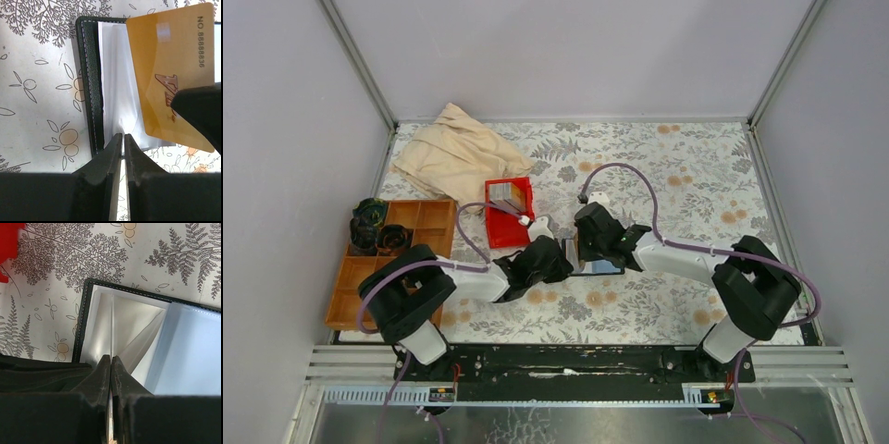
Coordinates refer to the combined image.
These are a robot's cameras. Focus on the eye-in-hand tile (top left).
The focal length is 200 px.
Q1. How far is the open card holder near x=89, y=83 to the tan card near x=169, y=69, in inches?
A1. roughly 2 in

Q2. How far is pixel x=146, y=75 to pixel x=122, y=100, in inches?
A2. roughly 1 in

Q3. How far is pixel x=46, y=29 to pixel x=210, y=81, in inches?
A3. roughly 4 in

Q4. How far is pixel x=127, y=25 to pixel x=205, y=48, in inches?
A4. roughly 2 in

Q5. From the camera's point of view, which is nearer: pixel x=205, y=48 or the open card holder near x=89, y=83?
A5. Closer: pixel x=205, y=48

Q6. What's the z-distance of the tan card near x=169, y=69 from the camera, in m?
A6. It's about 0.11 m away.

